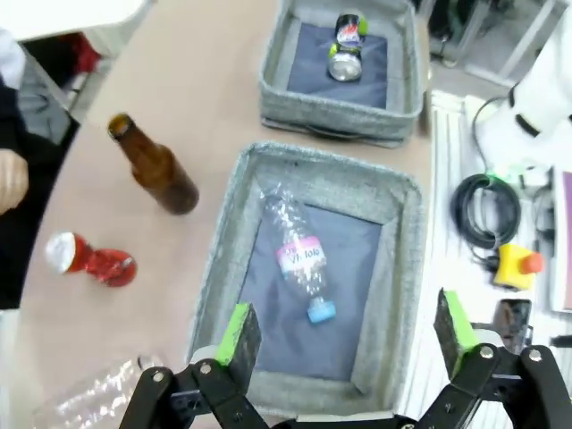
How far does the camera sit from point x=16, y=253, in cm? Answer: The camera is 44.9 cm from point x=16, y=253.
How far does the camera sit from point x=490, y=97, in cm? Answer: The camera is 152.3 cm from point x=490, y=97.
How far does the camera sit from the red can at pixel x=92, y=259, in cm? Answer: The camera is 33.0 cm from the red can at pixel x=92, y=259.
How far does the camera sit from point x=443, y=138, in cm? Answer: The camera is 62.5 cm from point x=443, y=138.
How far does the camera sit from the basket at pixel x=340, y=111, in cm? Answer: The camera is 39.1 cm from the basket at pixel x=340, y=111.
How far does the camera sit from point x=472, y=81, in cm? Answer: The camera is 155.8 cm from point x=472, y=81.
